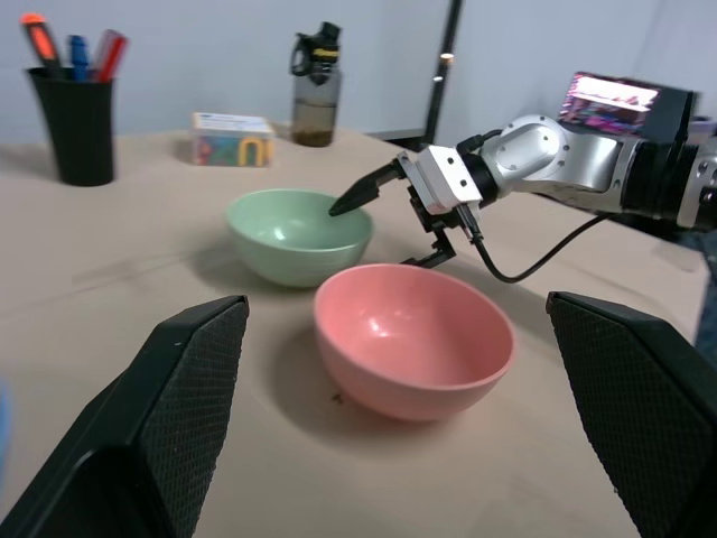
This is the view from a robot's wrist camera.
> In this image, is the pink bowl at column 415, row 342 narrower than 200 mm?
Yes
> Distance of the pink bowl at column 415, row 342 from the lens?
13.7 in from the camera.
